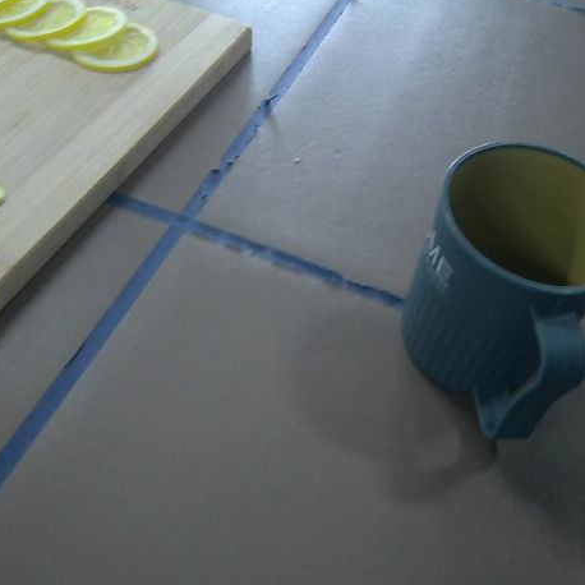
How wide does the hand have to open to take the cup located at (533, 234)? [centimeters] 7.1 centimeters.
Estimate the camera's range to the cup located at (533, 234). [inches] 11.8 inches.
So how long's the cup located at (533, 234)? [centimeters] 12.0 centimeters.
